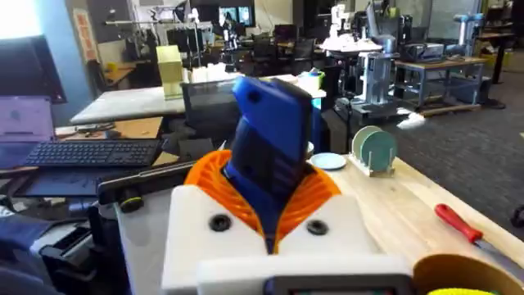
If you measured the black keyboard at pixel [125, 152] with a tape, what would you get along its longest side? ~17.0 inches
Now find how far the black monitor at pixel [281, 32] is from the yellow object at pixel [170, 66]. ~136.2 inches
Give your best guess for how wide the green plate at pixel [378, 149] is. ~4.3 inches
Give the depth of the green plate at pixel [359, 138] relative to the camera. ~35.2 inches
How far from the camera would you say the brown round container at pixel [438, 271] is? ~17.4 inches
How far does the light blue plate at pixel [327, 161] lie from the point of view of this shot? ~38.0 inches
